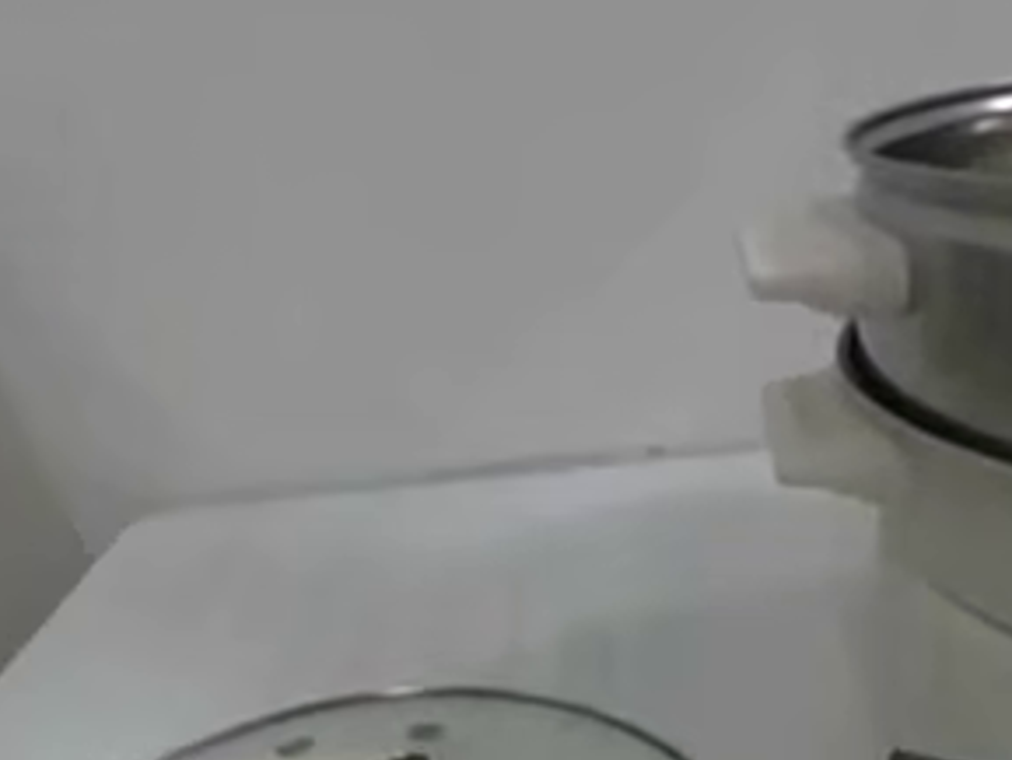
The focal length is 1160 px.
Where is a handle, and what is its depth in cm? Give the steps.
Position in the image: (821, 257)
Edges: (740, 259), (905, 259)
Span in the image = 905 − 740 = 165 px
Physical span ≈ 4.9 cm
Distance = focal length × physical span ÷ span in the image = 1160 × 4.9 ÷ 165 = 34.4 cm
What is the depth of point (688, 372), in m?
0.700
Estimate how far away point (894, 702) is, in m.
0.408
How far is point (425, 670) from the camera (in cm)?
52.4
